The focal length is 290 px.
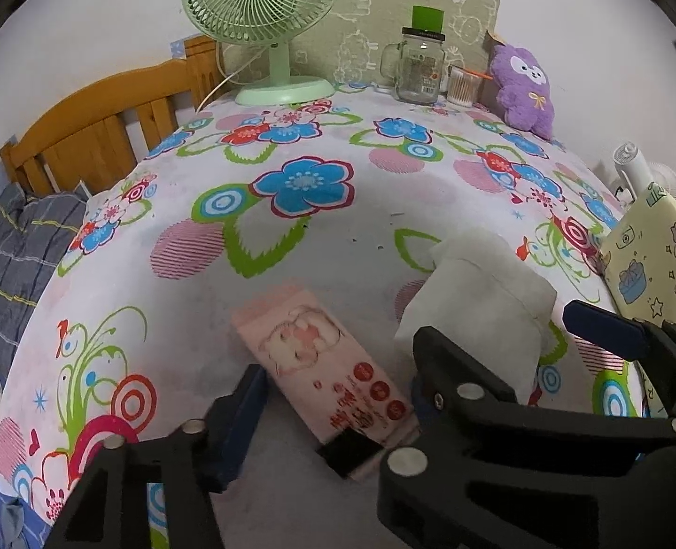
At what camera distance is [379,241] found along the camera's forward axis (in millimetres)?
180

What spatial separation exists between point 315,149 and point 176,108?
506 mm

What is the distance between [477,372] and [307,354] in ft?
0.220

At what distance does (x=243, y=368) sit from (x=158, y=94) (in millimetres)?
662

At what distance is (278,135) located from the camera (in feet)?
0.973

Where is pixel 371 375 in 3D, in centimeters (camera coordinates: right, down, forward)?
(1.3, 4.0, 10.9)

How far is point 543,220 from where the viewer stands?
0.213 m

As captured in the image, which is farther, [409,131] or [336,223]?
[409,131]

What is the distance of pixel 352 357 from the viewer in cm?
11.3

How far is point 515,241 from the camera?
0.190 meters

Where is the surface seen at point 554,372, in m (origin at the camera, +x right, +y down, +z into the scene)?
(0.122, 0.052, 0.121)

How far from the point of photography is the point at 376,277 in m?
0.161

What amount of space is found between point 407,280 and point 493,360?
0.071 metres

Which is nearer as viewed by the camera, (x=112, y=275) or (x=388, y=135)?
(x=112, y=275)

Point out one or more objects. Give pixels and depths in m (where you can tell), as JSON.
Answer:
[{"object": "pink tissue pack", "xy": [320, 363], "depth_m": 0.111}, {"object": "wooden headboard", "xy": [99, 124]}, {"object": "white cloth", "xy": [480, 292], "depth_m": 0.113}, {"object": "flowered tablecloth", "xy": [287, 231], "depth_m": 0.184}]

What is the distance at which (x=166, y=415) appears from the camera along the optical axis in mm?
104

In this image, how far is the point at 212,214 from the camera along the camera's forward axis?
0.646 ft

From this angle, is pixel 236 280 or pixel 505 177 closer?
pixel 236 280
